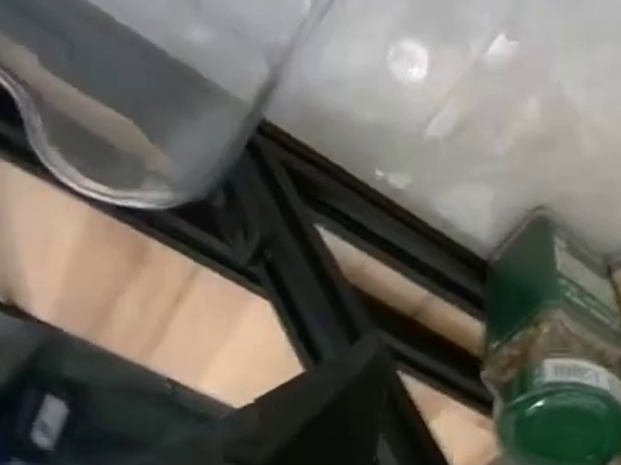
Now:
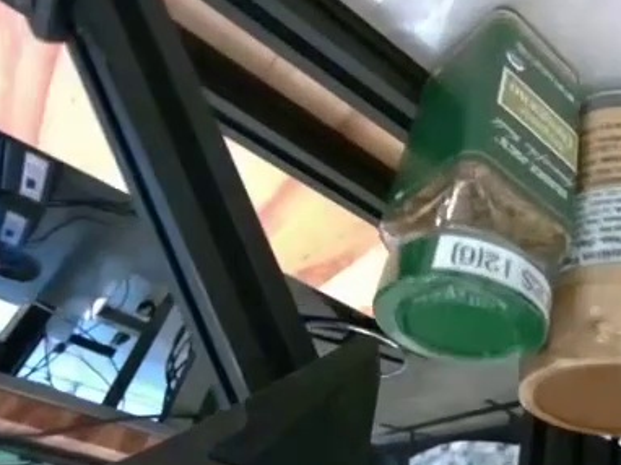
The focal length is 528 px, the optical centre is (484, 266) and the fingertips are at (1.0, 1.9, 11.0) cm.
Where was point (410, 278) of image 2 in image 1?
[522, 397]
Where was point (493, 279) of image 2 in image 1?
[589, 385]
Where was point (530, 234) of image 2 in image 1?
[600, 358]
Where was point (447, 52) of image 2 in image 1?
[501, 244]
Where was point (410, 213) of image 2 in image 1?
[507, 356]
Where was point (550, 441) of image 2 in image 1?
out of view
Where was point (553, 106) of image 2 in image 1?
[590, 269]
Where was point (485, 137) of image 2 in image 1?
[555, 291]
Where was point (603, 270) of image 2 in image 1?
out of view
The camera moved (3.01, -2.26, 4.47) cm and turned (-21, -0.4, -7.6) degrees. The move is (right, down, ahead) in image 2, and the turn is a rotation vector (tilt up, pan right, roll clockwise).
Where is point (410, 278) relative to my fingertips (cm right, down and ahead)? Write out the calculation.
Same point in image 1: (522, 397)
Lens distortion: small
Without the rotation = (522, 397) rotated by (21, 0.4, 7.6) degrees = (520, 205)
Parallax in x = 520 - 410 = 110 px
Pixels from centre = 520 - 484 = 36 px
Depth = (focal length * move right - pixels from centre * move ahead) / parallax = (528 * 3.01 - 36 * 4.47) / 110 = (1589.28 - 160.92) / 110 = 1428.36 / 110 = 13.0 cm
Right of the camera = (x - centre x) * depth / focal length = (410 - 484) * 13.0 / 528 = -1.8 cm
Down from the camera = (y - centre y) * depth / focal length = (278 - 266) * 13.0 / 528 = 0.3 cm
Offset = (right, down, depth) - fingertips = (-1.8, 0.3, 13.0) - (1.0, 1.9, 11.0) = (-2.8, -1.6, 2.0) cm
Between the fingers? no
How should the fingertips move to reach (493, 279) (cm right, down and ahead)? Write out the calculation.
Same point in image 1: (589, 385)
Lens distortion: small
Without the rotation = (589, 385) rotated by (21, 0.4, 7.6) degrees = (587, 202)
Parallax in x = 587 - 493 = 94 px
Pixels from centre = 587 - 484 = 103 px
Depth = (focal length * move right - pixels from centre * move ahead) / parallax = (528 * 3.01 - 103 * 4.47) / 94 = (1589.28 - 460.41) / 94 = 1128.87 / 94 = 12.0 cm
Right of the camera = (x - centre x) * depth / focal length = (493 - 484) * 12.0 / 528 = 0.2 cm
Down from the camera = (y - centre y) * depth / focal length = (279 - 266) * 12.0 / 528 = 0.3 cm
Offset = (right, down, depth) - fingertips = (0.2, 0.3, 12.0) - (1.0, 1.9, 11.0) = (-0.8, -1.6, 1.0) cm
Between the fingers? no
